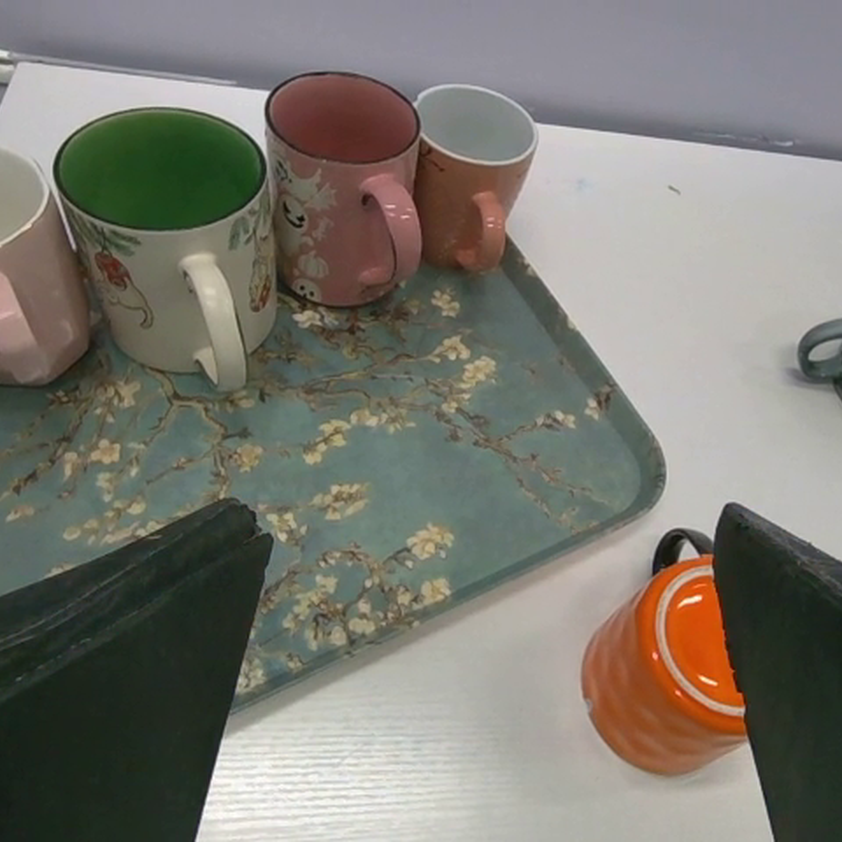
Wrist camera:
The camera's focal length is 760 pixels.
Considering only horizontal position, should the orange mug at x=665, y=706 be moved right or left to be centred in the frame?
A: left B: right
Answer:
A
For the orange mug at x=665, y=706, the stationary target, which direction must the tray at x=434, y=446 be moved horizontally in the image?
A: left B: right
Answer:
B
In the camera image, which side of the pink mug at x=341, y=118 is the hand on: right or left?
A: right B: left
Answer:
A
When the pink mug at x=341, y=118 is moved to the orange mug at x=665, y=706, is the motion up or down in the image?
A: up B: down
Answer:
B
